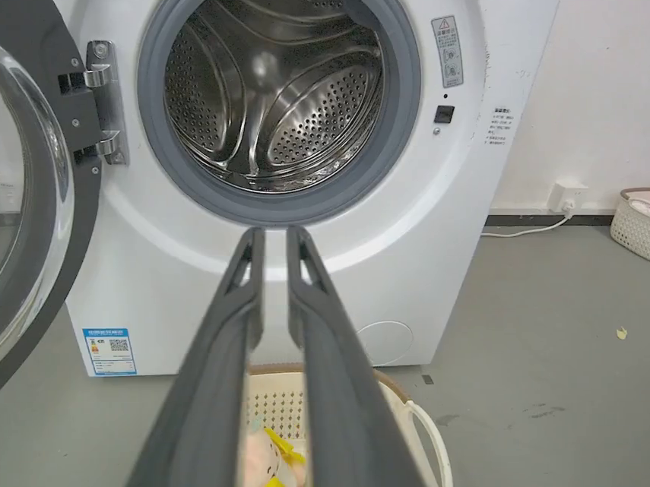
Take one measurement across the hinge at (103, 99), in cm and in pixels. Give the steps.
Physical span ~ 13.8 cm
Opposite edges: (95, 40), (113, 163)
Apparent span = sqrt((113 - 95)**2 + (163 - 40)**2) = 124 px
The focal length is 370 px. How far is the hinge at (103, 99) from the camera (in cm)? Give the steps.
Distance from the camera = focal length * physical span / apparent span = 370 * 13.8 / 124 = 41.2 cm
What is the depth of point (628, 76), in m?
0.99
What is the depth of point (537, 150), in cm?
108.0
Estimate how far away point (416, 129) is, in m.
0.47
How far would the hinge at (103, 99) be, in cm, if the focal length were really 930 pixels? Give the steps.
Distance from the camera = focal length * physical span / apparent span = 930 * 13.8 / 124 = 103.5 cm
